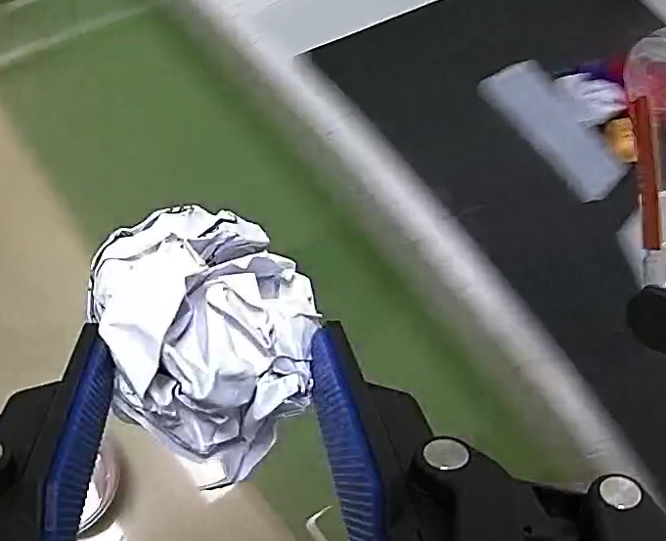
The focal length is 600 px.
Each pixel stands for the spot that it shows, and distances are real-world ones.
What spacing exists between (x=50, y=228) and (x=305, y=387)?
44.97 inches

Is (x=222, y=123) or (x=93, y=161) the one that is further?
(x=93, y=161)

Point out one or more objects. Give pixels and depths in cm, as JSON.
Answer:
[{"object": "black countertop", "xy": [413, 67], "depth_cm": 38.3}]

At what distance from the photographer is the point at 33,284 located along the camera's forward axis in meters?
1.057

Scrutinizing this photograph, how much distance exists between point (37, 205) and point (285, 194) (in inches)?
35.60

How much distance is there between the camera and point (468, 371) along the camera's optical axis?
358 mm

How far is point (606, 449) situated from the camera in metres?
0.297

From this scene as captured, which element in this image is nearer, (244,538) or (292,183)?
(292,183)

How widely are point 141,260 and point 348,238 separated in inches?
10.78

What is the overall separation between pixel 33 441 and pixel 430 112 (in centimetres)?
33.2

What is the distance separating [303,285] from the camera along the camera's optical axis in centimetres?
13.7

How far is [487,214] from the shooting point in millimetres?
342

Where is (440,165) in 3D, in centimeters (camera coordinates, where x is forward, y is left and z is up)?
(34.9, -6.5, 6.0)

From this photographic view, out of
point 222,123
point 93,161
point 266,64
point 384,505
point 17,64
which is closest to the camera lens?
point 384,505

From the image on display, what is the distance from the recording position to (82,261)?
3.635 ft

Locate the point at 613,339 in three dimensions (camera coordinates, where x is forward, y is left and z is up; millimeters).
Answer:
(331, -169, -45)

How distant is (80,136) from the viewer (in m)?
0.785

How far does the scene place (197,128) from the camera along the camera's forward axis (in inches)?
19.08
